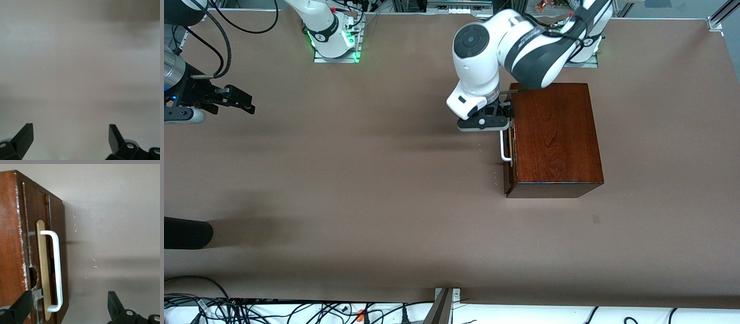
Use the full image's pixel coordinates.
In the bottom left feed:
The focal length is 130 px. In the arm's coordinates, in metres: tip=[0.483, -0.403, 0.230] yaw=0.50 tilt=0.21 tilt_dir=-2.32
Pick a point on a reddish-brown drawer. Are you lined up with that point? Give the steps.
Reddish-brown drawer: at (44, 247)
Where the gripper would land: (90, 253)
Offset right in the picture ~ -0.072 m
Offset up in the picture ~ 0.045 m
Picture right, in the arm's axes = (cos(yaw), sin(yaw)) = (cos(0.50), sin(0.50)) = (0.878, 0.479)
Picture up, in the arm's axes = (-sin(yaw), cos(yaw)) = (-0.479, 0.878)
Move = offset right * picture right + offset up * picture up = -0.072 * (0.878, 0.479) + 0.045 * (-0.479, 0.878) = (-0.085, 0.005) m
Target = tip + move = (0.483, -0.403) + (-0.085, 0.005) = (0.398, -0.398) m
Distance to move = sqrt((-0.085)**2 + 0.005**2) = 0.085 m
Lined up (within 0.02 m)? 0.085 >= 0.02, so no
